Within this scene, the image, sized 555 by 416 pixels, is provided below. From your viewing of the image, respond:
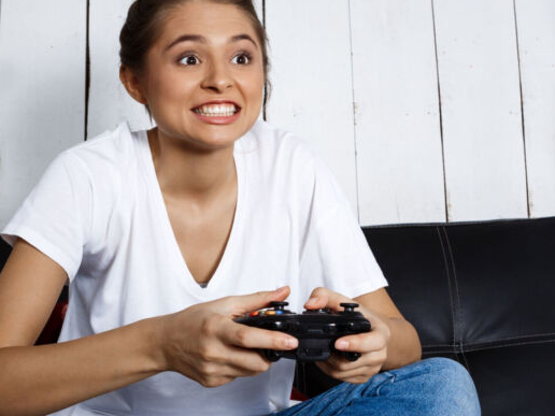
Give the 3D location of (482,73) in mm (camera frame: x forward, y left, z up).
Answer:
(1938, -493, 323)

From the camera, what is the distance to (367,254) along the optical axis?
129 centimetres

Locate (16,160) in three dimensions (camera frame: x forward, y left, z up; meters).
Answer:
(1.79, 0.59, 0.11)

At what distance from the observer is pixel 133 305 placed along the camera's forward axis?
1152 mm

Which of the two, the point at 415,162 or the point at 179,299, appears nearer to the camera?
the point at 179,299

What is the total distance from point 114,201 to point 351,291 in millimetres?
388

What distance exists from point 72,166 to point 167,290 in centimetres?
23

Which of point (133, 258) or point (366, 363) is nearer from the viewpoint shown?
point (366, 363)

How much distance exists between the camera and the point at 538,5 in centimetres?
197

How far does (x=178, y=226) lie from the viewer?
1248 mm

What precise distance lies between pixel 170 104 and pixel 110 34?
71cm

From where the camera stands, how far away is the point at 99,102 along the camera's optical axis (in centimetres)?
181

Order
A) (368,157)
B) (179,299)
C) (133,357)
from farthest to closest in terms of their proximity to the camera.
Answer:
1. (368,157)
2. (179,299)
3. (133,357)

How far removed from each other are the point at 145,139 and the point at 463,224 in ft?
2.20

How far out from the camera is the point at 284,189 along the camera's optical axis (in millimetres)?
1294

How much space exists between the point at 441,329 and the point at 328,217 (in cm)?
37

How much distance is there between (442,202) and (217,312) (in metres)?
1.11

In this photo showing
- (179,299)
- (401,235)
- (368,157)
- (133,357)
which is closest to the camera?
(133,357)

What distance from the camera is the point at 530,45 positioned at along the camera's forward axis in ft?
6.43

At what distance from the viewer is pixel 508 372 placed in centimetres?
144

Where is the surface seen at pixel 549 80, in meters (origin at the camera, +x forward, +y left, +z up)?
(1.95, -0.66, 0.31)

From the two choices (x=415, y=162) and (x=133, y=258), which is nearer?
(x=133, y=258)

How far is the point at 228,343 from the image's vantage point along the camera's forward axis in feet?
2.85
